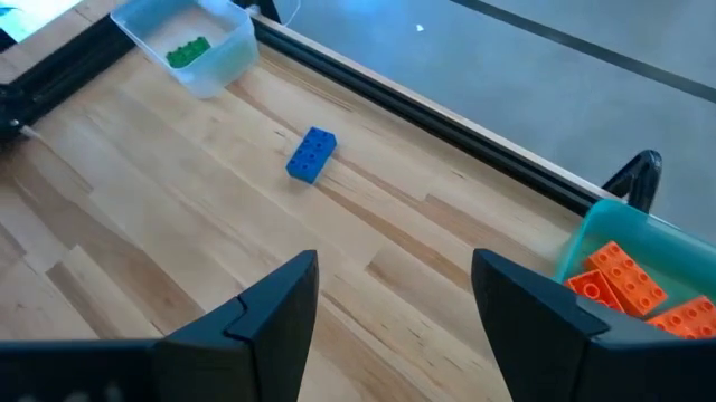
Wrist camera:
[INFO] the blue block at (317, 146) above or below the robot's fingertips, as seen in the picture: above
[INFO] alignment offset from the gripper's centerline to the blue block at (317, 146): left 69mm, down 36mm
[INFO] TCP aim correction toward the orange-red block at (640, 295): right 239mm, down 140mm
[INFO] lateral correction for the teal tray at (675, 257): right
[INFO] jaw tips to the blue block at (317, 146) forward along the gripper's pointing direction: 335mm
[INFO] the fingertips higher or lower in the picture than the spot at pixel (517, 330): higher
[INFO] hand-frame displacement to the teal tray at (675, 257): right 276mm, down 110mm, forward 199mm
